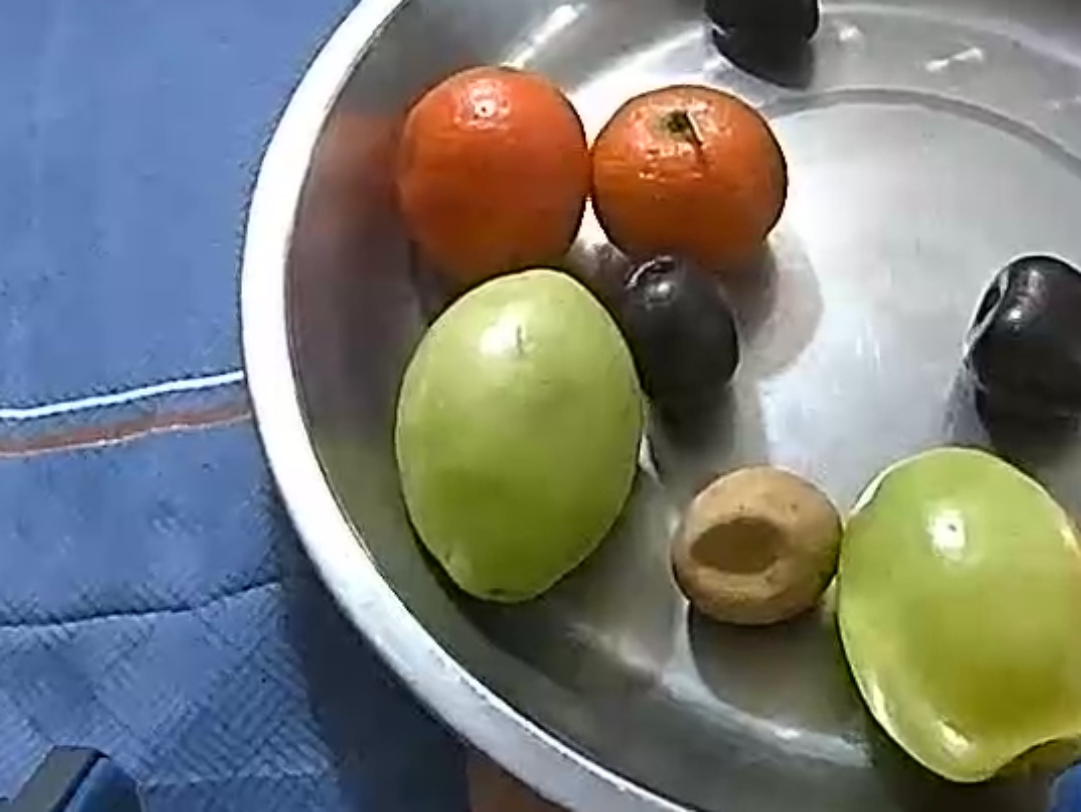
Operator: I'd like to know which is nearer the camera: the small dark round plum located at (x=763, y=9) or the small dark round fruit located at (x=1043, y=327).
Robot: The small dark round fruit
Operator: Which of these two is further from the camera: the metal bowl, the green fruit located at (x=516, y=399)?
Robot: The metal bowl
Operator: What's the actual width across the green fruit located at (x=516, y=399)?
Robot: 1.5 in
